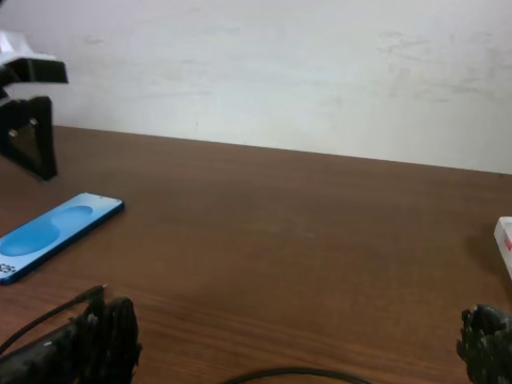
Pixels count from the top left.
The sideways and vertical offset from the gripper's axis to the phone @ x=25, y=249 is 30.4 cm to the left and 14.0 cm down.
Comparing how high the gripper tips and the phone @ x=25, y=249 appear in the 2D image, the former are lower.
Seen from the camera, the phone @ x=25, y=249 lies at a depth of 37.0 cm.
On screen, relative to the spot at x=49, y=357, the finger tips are higher.
